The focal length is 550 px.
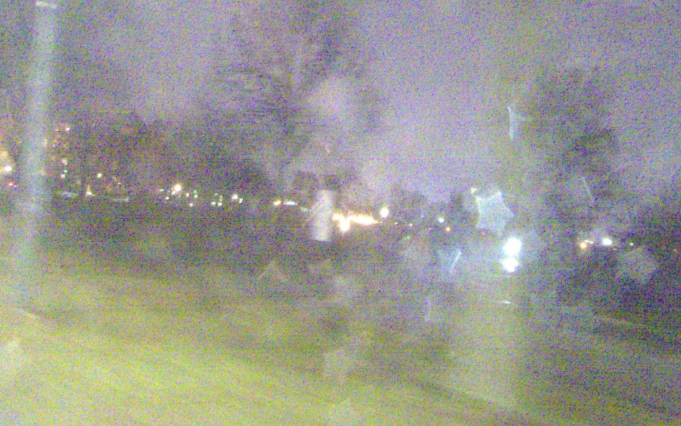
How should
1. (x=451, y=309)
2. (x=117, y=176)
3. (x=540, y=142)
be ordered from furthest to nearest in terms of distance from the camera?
(x=117, y=176), (x=451, y=309), (x=540, y=142)

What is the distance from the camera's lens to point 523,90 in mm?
3923

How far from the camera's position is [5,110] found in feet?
71.7

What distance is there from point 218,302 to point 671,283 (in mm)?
19193

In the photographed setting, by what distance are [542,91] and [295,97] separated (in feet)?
43.9

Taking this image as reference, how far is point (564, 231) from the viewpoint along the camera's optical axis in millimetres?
33060

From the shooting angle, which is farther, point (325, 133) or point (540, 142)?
point (325, 133)

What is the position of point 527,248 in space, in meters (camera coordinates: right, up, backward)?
(1.32, -0.24, -3.87)

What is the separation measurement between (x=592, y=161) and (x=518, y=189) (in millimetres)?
28534

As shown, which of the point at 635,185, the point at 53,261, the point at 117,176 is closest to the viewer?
the point at 53,261

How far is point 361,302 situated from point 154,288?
3.41 metres

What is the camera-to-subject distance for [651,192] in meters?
31.9

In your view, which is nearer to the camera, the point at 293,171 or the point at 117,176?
the point at 293,171

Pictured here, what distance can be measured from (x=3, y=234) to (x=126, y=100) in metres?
6.57

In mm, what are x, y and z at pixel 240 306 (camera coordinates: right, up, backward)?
(-1466, -1322, -8043)

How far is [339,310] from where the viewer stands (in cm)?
844

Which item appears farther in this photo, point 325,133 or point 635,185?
point 635,185

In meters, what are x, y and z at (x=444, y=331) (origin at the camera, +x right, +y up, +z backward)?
(1.44, -1.58, -7.59)

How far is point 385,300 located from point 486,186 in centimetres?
598

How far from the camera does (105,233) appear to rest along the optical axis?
17741mm

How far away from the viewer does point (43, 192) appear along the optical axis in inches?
239

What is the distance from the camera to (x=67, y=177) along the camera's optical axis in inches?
2285

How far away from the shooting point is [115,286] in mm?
8858
